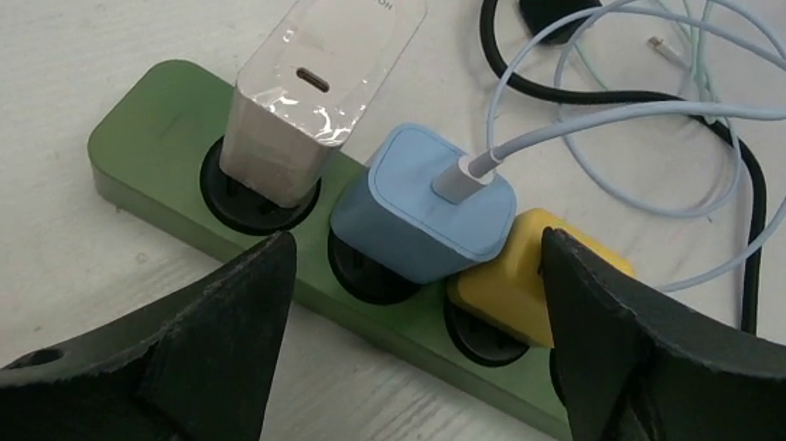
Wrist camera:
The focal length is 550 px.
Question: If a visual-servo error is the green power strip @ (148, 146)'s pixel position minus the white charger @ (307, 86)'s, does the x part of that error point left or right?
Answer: Left.

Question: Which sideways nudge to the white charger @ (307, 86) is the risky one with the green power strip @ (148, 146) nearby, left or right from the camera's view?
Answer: Left.

